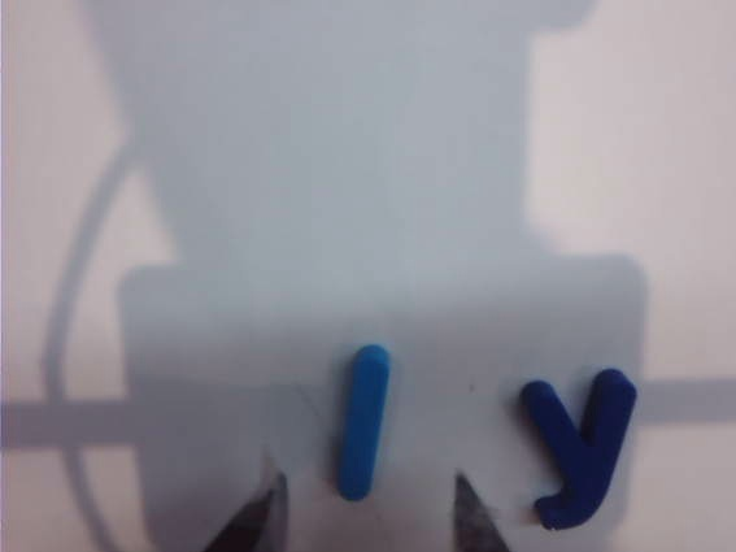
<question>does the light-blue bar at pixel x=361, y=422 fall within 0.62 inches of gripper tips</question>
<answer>no</answer>
